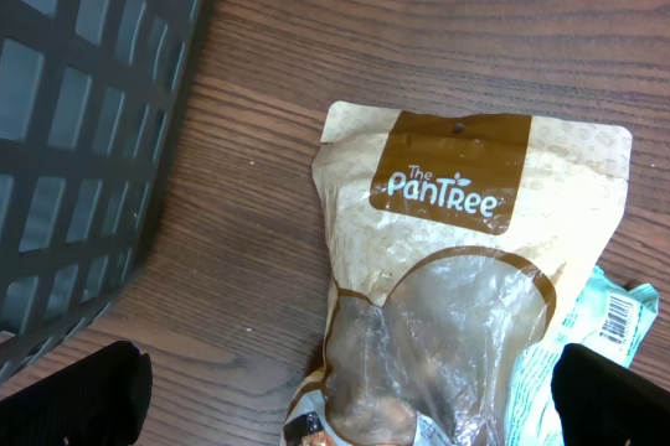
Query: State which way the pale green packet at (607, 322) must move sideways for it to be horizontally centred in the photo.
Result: Left.
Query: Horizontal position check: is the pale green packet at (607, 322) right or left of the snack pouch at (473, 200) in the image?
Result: Right.
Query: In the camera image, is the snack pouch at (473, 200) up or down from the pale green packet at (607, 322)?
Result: Up.
